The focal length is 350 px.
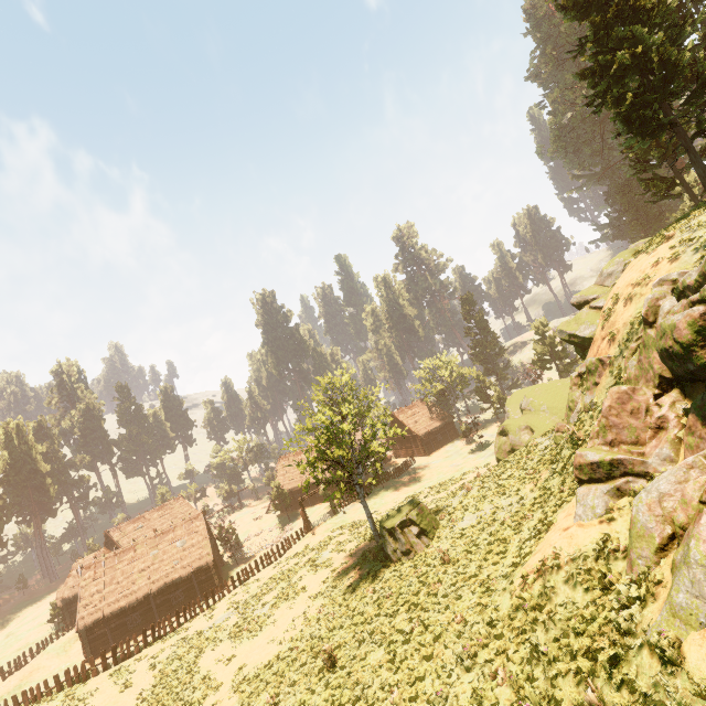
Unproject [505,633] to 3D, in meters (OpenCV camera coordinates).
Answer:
(4.56, 8.38, 10.53)

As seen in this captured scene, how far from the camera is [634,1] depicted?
51.5ft

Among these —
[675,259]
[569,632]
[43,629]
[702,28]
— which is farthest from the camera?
[43,629]

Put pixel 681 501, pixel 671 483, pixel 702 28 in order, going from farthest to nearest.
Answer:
pixel 702 28 → pixel 671 483 → pixel 681 501

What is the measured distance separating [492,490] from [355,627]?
1058cm

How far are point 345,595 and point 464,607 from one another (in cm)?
1060

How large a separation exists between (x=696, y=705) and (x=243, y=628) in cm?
2616

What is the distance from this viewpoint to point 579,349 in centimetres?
2152

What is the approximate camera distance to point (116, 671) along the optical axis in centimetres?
2381

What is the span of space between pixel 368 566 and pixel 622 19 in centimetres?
3235

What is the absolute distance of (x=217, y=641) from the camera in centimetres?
2364

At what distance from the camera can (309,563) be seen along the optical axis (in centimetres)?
2914

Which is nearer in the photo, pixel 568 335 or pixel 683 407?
pixel 683 407

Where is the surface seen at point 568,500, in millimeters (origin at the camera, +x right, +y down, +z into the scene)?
(8238, 5626, 13484)

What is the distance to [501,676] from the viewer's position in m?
9.23

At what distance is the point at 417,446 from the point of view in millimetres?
56375

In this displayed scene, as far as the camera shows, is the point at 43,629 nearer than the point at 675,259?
No

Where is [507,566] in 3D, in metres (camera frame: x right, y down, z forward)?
(5.98, 8.23, 13.62)

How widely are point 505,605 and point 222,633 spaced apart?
22.0 metres

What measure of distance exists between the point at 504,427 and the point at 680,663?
1009 inches

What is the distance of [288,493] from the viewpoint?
52656 millimetres

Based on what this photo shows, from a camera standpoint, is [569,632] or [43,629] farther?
[43,629]

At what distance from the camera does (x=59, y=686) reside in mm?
23000
